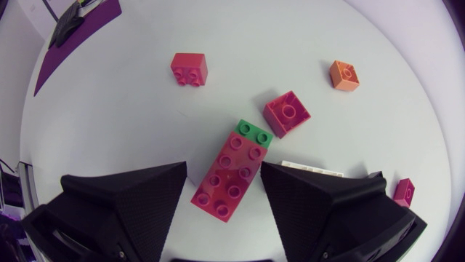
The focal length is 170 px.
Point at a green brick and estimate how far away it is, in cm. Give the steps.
Location: (245, 129)
Opposite edges: (237, 125), (270, 142)
Size in the image = √((270 - 237)² + (142 - 125)²) = 37 px
Real size ≈ 3.1 cm
Depth = focal length · real size / size in the image = 170 · 3.1 / 37 = 14.2 cm
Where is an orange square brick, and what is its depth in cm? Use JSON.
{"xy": [343, 73], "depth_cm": 15.9}
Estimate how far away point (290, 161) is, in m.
0.14
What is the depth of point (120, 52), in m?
0.21
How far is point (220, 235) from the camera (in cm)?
12.2
